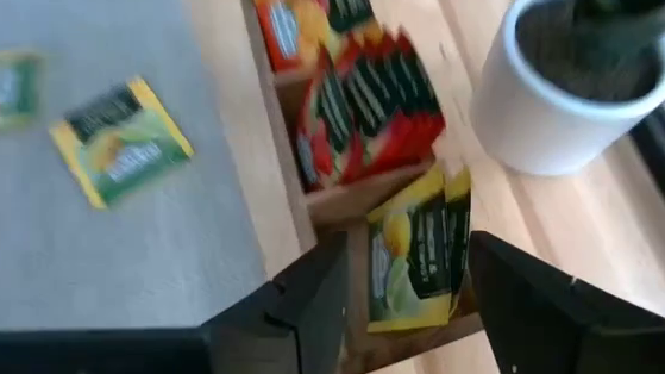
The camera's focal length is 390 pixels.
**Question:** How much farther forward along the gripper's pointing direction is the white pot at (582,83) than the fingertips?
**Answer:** 4 inches

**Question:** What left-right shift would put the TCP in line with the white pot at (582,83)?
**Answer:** right by 4 inches

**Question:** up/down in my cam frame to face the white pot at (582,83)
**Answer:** up

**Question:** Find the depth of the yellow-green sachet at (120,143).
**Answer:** 10 inches

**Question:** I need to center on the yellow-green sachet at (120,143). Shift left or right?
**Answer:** left

